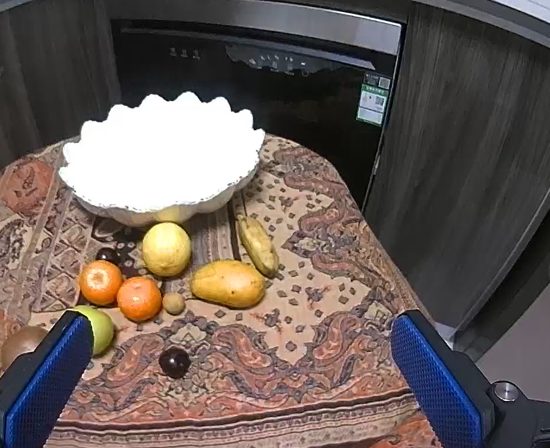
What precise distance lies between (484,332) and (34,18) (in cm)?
114.5

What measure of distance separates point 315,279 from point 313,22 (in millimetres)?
385

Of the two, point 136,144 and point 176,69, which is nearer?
point 136,144

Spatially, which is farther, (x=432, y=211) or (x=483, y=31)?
(x=432, y=211)

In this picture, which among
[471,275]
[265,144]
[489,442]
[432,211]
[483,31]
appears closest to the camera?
[489,442]

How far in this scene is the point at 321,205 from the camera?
496 millimetres

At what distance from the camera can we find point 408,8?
436 mm

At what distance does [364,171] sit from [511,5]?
39.0cm

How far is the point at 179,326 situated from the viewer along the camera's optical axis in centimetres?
35.2

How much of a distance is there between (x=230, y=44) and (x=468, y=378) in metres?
0.64

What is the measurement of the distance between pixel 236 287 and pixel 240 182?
0.14 m

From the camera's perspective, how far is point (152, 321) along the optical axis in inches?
13.93

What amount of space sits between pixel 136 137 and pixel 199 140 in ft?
0.34

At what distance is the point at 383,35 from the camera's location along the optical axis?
47.7cm

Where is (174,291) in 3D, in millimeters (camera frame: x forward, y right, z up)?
(365, -103, -71)

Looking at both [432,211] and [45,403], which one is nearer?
[45,403]

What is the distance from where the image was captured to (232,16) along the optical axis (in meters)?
0.55

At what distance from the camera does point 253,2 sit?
1.704 ft

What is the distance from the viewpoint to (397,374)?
1.057ft

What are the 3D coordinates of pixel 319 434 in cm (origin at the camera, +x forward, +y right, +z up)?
(27.9, 4.2, -18.2)

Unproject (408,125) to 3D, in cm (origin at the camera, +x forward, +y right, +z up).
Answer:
(55.8, 22.2, 15.7)

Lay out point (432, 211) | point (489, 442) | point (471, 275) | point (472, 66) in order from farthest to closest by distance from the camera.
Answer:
point (471, 275)
point (432, 211)
point (472, 66)
point (489, 442)

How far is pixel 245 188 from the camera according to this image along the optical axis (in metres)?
0.51
